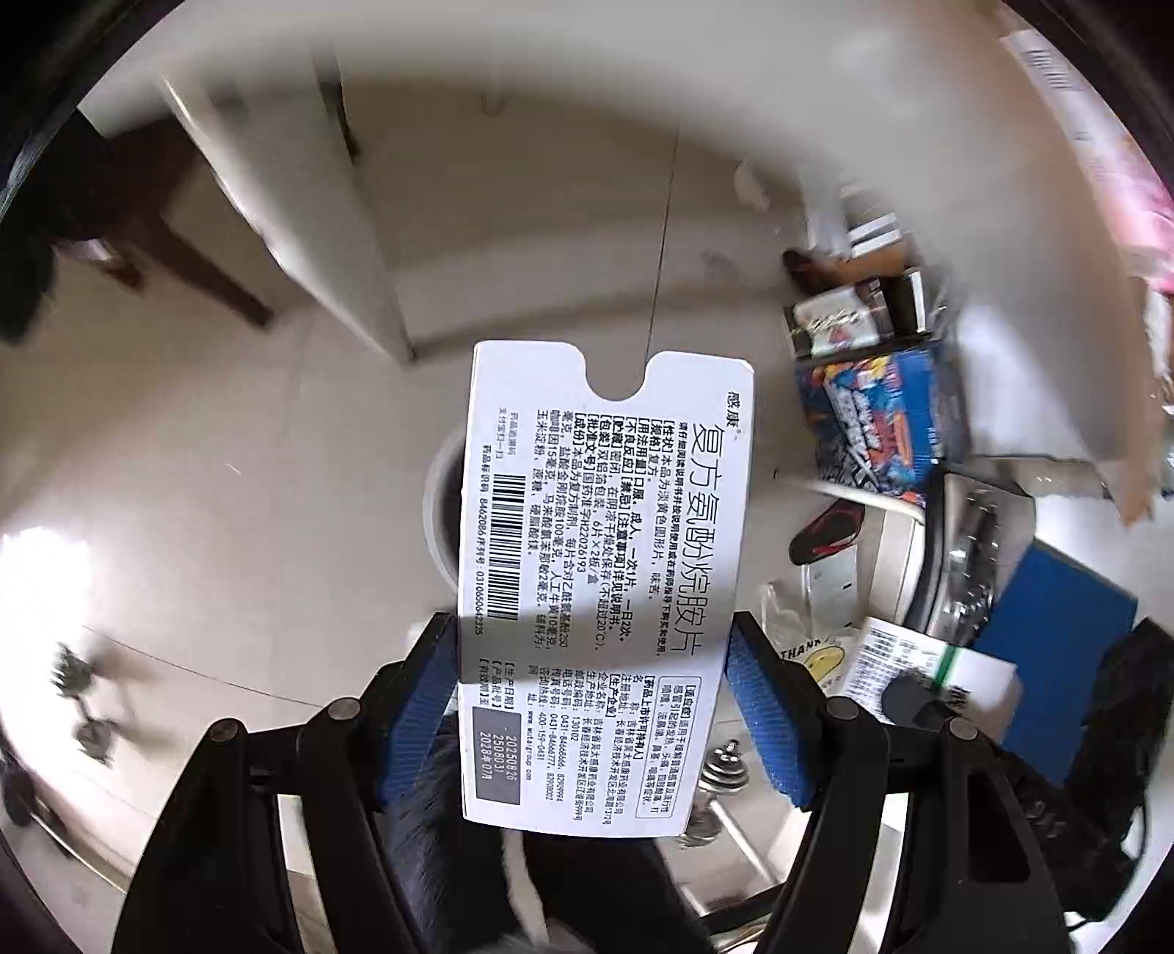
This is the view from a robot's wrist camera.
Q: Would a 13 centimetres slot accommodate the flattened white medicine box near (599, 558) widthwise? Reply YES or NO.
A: YES.
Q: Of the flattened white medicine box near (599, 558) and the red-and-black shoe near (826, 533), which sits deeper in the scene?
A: Looks like the red-and-black shoe.
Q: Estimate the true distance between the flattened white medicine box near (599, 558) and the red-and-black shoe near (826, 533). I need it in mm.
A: approx 901 millimetres
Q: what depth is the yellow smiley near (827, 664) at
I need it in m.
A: Estimated at 0.80 metres.
